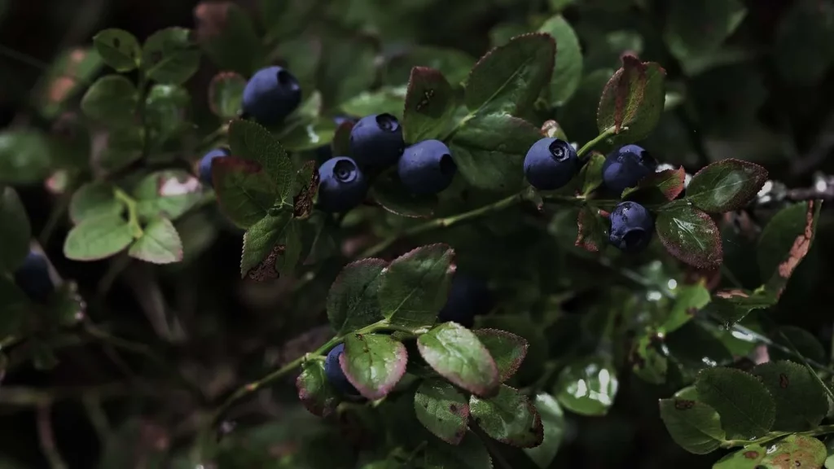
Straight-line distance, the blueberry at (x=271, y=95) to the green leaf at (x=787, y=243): 0.08 m.
